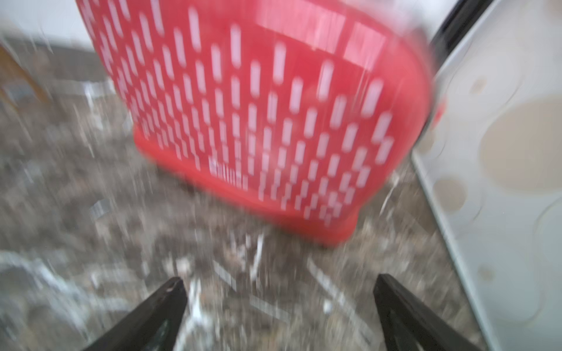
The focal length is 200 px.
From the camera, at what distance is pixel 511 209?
0.784 feet

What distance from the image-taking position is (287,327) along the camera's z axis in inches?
7.14

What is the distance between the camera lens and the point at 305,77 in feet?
0.321

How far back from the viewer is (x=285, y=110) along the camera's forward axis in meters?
0.114

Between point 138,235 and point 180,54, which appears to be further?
point 138,235

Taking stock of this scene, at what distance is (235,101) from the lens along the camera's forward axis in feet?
0.399

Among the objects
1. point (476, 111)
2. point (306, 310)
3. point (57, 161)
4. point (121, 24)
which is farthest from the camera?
point (476, 111)

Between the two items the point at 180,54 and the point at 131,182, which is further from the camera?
the point at 131,182

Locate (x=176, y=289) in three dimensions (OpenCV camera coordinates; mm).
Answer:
(-47, 49, 89)

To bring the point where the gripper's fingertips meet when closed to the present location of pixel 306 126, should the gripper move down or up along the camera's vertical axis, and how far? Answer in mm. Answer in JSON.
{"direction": "up", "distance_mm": 77}

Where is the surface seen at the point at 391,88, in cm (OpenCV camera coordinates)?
(5.1, -3.7, 9.0)

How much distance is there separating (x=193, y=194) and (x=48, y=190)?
5.82 inches

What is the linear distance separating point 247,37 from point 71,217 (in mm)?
246

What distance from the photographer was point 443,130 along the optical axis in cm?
33.4

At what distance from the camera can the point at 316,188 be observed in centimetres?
15.4

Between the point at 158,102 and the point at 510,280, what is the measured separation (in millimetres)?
414

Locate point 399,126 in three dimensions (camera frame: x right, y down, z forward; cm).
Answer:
(6.1, -2.3, 10.0)

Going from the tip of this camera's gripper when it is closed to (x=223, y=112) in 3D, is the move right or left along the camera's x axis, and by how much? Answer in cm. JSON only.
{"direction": "left", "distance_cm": 3.9}

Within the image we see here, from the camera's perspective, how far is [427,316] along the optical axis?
6.8 centimetres

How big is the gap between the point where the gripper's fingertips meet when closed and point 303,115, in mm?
85

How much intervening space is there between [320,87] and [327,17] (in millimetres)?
26

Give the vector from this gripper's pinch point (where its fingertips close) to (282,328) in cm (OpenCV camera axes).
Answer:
(0.1, 8.1, 8.5)

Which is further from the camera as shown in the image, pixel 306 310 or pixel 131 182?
pixel 131 182

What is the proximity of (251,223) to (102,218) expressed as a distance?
154 mm

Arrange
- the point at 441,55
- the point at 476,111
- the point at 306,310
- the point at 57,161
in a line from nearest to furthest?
the point at 306,310 → the point at 57,161 → the point at 476,111 → the point at 441,55

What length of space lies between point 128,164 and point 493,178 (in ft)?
1.536

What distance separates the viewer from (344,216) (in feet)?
0.560
